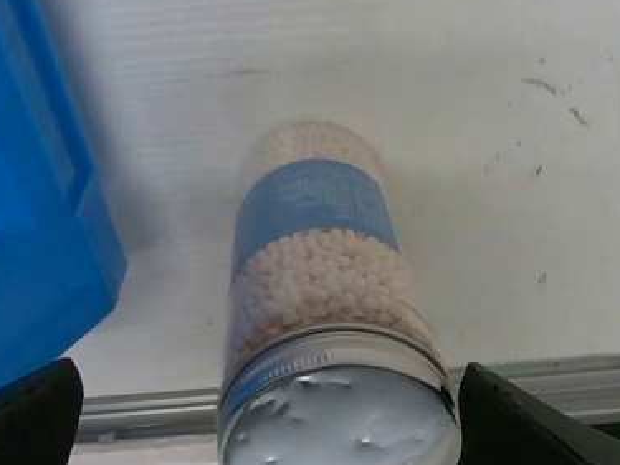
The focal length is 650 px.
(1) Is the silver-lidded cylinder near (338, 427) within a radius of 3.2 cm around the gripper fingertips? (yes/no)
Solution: Yes
